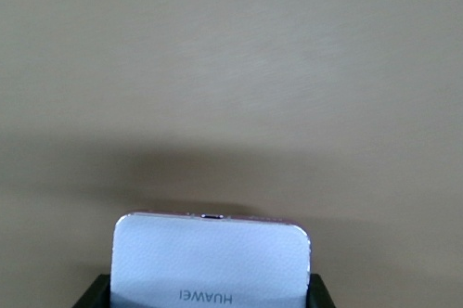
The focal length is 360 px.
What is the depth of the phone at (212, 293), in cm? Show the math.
Real size ≈ 7.1 cm
Edge pixels: (111, 289), (305, 298)
Size in pixels = √((305 - 111)² + (298 - 289)²) = 194 px
Distance = focal length × real size / size in pixels = 360 × 7.1 / 194 = 13.2 cm
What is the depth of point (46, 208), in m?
0.188
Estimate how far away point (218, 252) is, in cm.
12.9
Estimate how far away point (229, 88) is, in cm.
18.5
